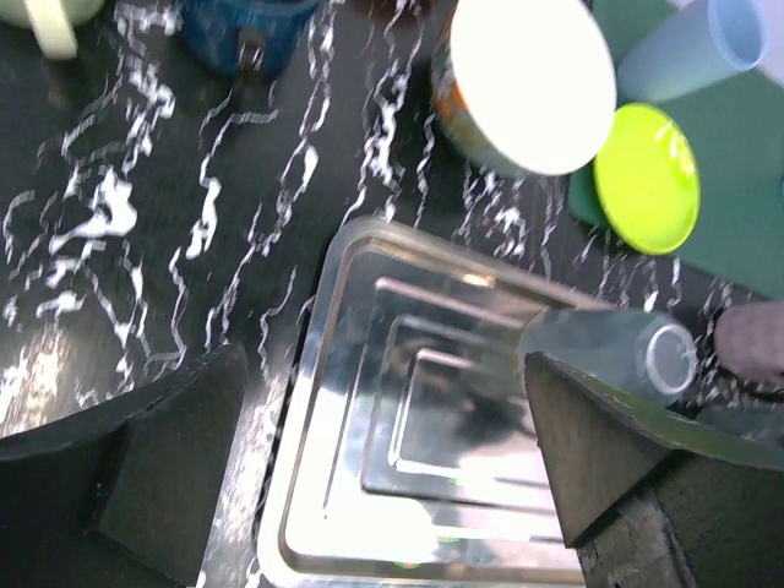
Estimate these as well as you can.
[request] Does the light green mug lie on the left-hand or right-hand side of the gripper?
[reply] Left.
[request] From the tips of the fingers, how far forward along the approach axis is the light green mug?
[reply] 0.162 m.
